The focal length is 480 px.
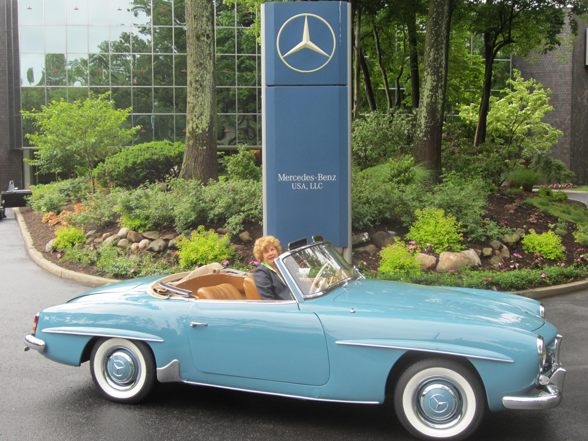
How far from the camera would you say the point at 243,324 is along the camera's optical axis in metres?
3.60

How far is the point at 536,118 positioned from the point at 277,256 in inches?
1042

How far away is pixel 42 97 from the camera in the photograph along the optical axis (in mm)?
28938

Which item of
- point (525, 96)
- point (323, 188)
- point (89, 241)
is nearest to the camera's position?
point (323, 188)

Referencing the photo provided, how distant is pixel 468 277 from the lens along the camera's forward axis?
781 centimetres

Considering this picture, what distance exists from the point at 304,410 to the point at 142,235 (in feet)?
23.0

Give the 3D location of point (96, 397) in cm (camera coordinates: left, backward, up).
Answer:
(170, -413, -152)

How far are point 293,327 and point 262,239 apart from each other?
114 centimetres

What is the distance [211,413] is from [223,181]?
25.8 feet

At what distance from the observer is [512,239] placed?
365 inches

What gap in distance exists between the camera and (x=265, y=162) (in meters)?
7.23

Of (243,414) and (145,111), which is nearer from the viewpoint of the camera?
(243,414)

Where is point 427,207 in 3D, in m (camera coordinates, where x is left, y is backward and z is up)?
(-2.63, -9.47, 0.25)

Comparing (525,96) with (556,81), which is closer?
(525,96)

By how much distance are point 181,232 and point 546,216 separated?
828 cm

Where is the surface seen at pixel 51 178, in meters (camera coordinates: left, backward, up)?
(16.54, -32.81, 2.84)

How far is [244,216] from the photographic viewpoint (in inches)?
376

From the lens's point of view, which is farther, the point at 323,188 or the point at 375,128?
the point at 375,128

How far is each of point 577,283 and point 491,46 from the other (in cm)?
1544

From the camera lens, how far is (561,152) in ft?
106

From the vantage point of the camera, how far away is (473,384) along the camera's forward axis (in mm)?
3162

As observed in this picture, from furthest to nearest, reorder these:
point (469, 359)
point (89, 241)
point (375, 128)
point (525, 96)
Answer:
point (525, 96) > point (375, 128) > point (89, 241) > point (469, 359)

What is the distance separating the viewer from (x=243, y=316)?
143 inches
